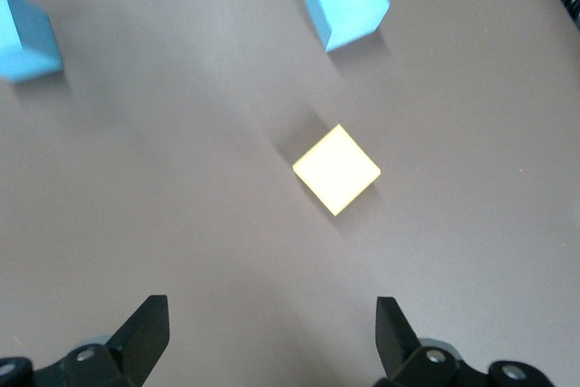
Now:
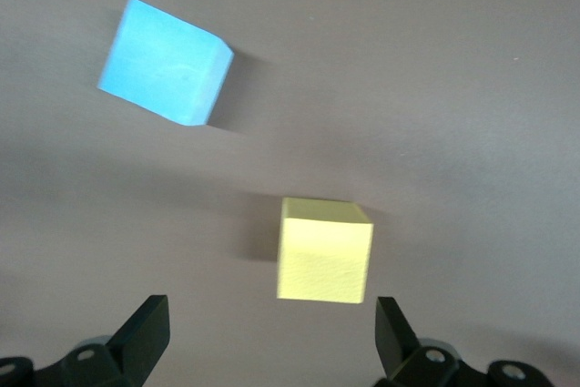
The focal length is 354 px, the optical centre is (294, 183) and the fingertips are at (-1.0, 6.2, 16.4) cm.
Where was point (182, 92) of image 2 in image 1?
[348, 15]
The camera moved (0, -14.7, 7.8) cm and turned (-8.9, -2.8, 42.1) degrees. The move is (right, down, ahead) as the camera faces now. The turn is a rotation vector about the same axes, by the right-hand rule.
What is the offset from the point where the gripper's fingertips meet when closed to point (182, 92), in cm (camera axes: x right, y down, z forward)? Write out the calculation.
In image 1: (348, 15)
Lens distortion: small
Corrected for the turn = (348, 15) rotated by (8.9, 2.8, -42.1) degrees = (211, -52)
Shift in y = -52 − 92 = -144 px
Pixels from centre = -52 − 183 = -235 px
Depth = (focal length × move down − pixels from centre × move ahead) / shift = (354 × (-14.7) − (-235) × 7.8) / (-144) = (-5203.8 − (-1833)) / (-144) = -3370.8 / (-144) = 23.4 cm
Right of the camera = (x − centre x) × depth / focal length = (182 − 294) × 23.4 / 354 = -7.4 cm
Down from the camera = (y − centre y) × depth / focal length = (92 − 183) × 23.4 / 354 = -6.0 cm
Offset = (right, down, depth) − fingertips = (-7.4, -6.0, 23.4) − (-1.0, 6.2, 16.4) = (-6.4, -12.2, 7.0) cm
Is that point where the fingertips would close? no
